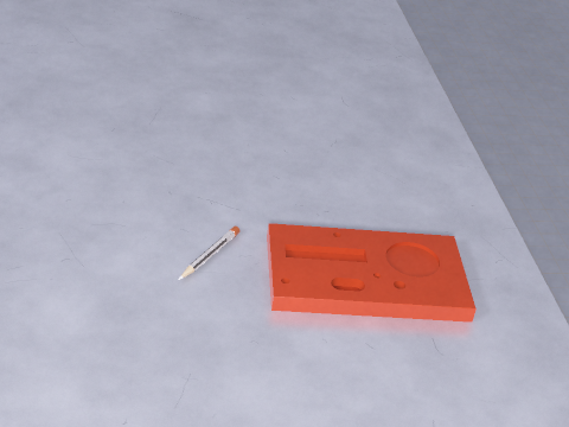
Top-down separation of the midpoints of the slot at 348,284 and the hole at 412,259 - 7.5 cm
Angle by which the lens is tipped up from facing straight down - 54 deg
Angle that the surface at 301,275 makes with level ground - 0 deg
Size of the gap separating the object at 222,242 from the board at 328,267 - 2.5 cm
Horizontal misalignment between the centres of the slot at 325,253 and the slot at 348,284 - 4.4 cm
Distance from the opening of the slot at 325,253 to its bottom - 0.7 cm
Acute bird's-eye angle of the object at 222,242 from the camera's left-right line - 59 deg
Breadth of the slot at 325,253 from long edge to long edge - 1.9 cm
